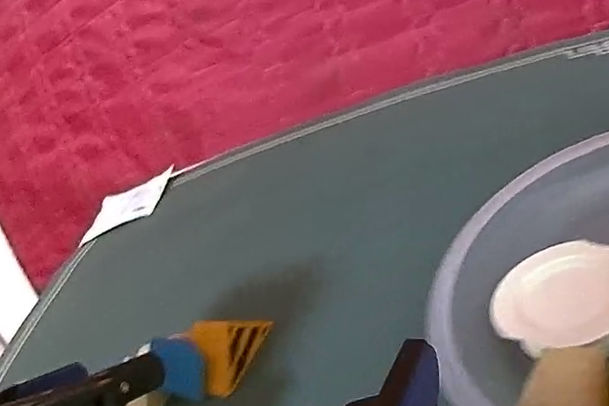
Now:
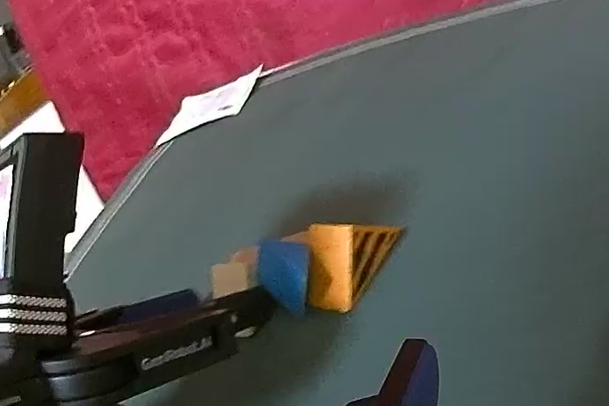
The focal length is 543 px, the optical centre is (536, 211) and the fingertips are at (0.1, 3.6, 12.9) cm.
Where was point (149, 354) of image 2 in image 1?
out of view
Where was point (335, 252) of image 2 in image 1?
[216, 345]
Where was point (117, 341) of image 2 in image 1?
out of view
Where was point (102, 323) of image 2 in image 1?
[3, 400]
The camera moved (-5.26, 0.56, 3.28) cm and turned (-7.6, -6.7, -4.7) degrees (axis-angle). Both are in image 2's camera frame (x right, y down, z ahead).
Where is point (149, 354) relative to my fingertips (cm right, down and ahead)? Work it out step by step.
In image 1: out of view, so can't triangulate
Depth ≈ 15.3 cm
Right of the camera ≈ -13.8 cm
Down from the camera ≈ 5.1 cm
From the fingertips = (right, down, depth) - fingertips = (-13.8, 5.1, 15.3) - (0.1, 3.6, 12.9) = (-13.9, 1.5, 2.4) cm
Is that point where the fingertips would close? no
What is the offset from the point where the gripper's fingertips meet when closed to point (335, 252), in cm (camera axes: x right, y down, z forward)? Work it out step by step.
In image 1: (216, 345)
Lens distortion: too large to triangulate
Depth ≈ 24.7 cm
Right of the camera ≈ -9.6 cm
Down from the camera ≈ 1.9 cm
From the fingertips = (right, down, depth) - fingertips = (-9.6, 1.9, 24.7) - (0.1, 3.6, 12.9) = (-9.7, -1.7, 11.8) cm
Is that point where the fingertips would close? no
